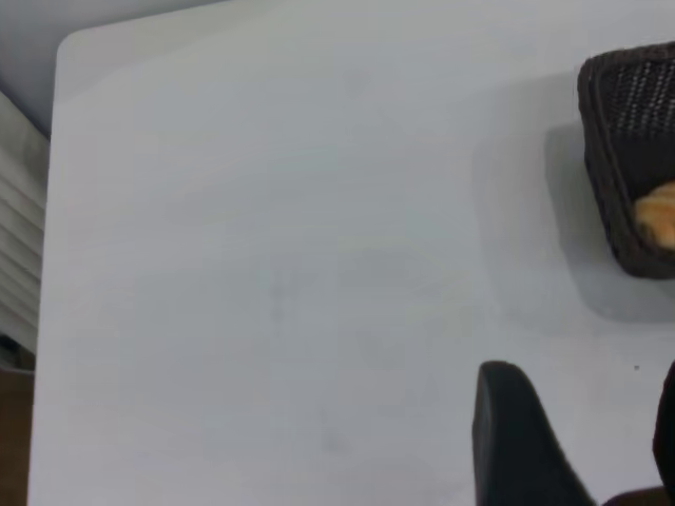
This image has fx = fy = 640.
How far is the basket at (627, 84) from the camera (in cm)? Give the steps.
True span ≈ 17.9 cm
Opposite edges: (626, 50), (626, 272)
Span in pixels = 272 - 50 = 222 px
Depth = focal length * true span / span in pixels = 640 * 17.9 / 222 = 51.6 cm
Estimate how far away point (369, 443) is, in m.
0.508
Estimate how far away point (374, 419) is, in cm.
51.5
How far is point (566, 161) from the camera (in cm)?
59.6
